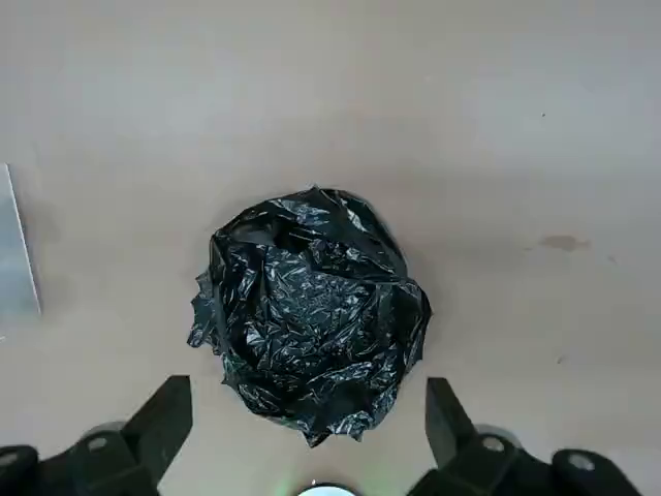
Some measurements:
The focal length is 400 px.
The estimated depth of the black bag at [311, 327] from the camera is 63 centimetres.
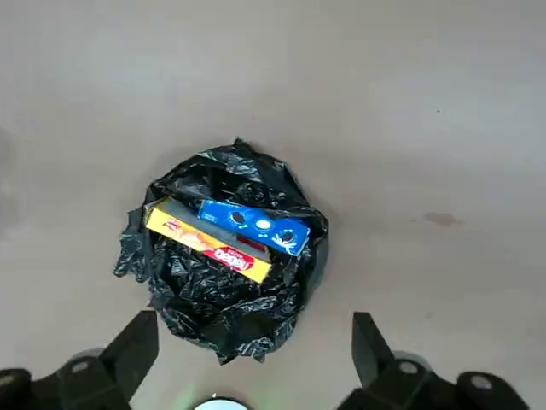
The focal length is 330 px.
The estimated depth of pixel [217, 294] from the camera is 63 centimetres.
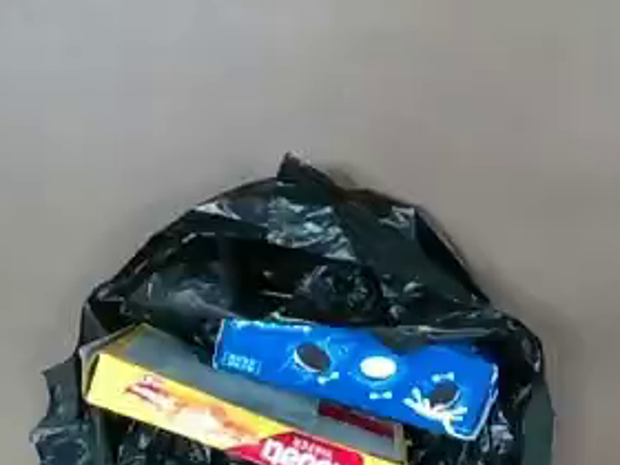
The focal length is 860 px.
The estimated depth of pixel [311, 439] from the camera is 51 centimetres.
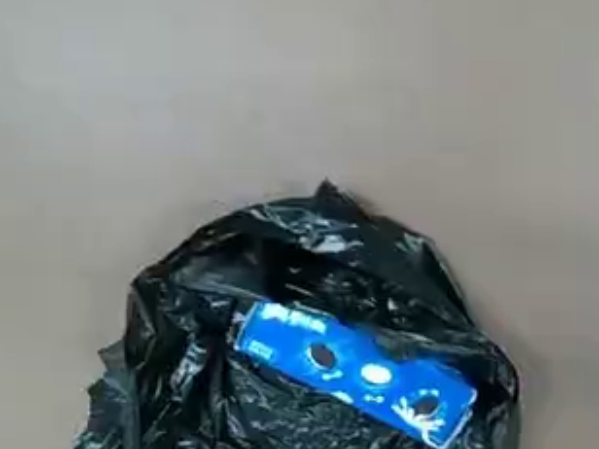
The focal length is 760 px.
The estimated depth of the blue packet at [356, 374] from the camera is 54 centimetres.
